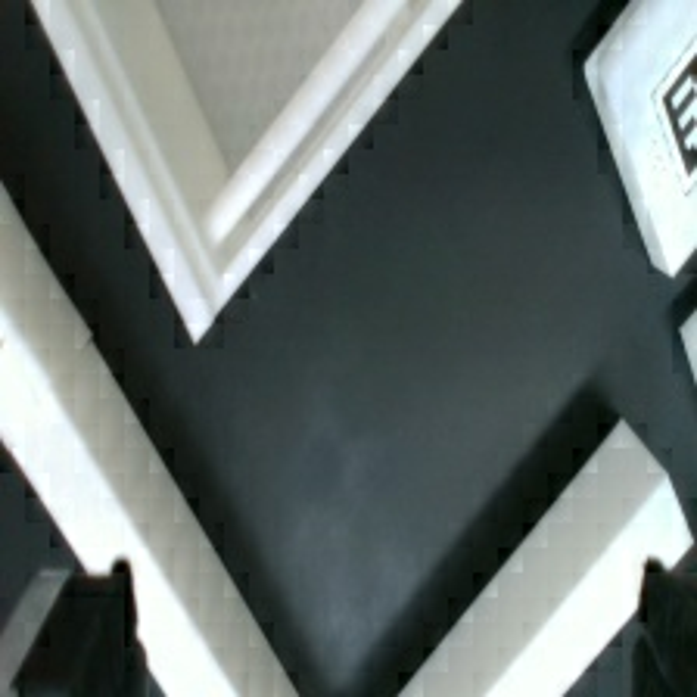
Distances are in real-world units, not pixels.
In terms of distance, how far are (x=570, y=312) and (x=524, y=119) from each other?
0.155 feet

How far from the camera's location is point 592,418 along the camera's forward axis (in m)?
0.202

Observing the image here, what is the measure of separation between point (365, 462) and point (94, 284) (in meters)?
0.111

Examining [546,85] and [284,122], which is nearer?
[284,122]

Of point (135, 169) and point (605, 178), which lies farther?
point (605, 178)

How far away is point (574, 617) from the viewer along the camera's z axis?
0.602ft

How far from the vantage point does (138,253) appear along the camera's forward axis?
0.185 metres

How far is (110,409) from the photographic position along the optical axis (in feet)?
0.602

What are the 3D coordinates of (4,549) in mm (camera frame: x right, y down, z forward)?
(-143, 48, 202)

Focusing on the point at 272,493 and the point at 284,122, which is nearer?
the point at 284,122

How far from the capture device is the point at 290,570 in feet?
0.684

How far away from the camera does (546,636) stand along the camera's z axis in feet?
0.604

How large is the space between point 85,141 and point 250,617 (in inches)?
4.83

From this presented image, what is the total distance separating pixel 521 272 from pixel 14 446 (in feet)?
0.604

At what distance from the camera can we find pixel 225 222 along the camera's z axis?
132 millimetres

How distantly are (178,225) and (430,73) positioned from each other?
97mm

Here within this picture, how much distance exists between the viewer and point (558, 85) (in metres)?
0.181

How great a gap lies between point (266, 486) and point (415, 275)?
3.06 inches

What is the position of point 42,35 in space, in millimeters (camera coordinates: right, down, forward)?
(-109, -60, 171)

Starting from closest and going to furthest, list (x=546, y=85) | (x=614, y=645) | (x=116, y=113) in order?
(x=116, y=113)
(x=546, y=85)
(x=614, y=645)

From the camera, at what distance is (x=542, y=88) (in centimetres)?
18.1

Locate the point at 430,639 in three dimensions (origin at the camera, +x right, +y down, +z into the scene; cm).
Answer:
(3.4, 7.3, 21.6)

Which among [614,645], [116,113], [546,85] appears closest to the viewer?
[116,113]
